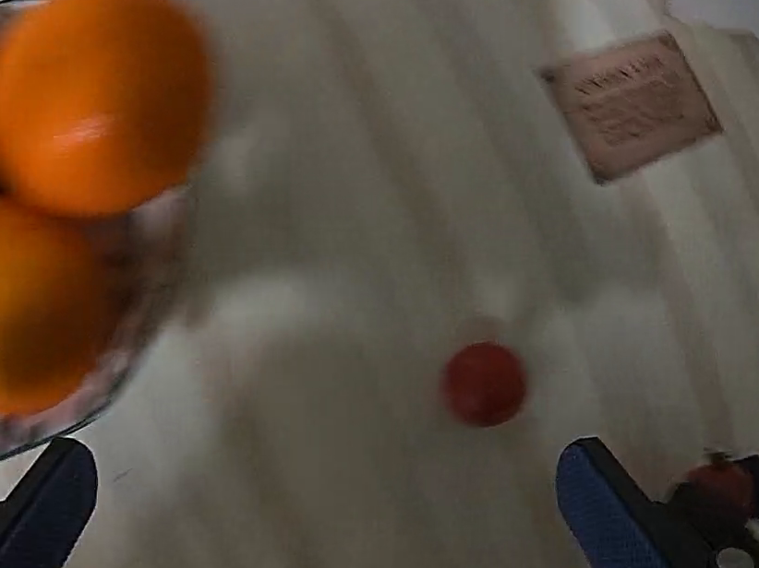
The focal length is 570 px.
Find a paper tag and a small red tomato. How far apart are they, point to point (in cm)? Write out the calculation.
Paper tag: pixel (634, 106), depth ≈ 18.3 cm
Small red tomato: pixel (486, 384), depth ≈ 15.6 cm
Gap across the image ≈ 11.9 cm
Depth gap = 18.3 - 15.6 = 2.7 cm
Distance = √(gap across the image² + depth gap²) = √(11.9² + 2.7²) = 12.2 cm
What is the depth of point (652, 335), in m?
0.17
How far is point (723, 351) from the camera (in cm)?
17.4
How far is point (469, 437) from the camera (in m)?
0.17
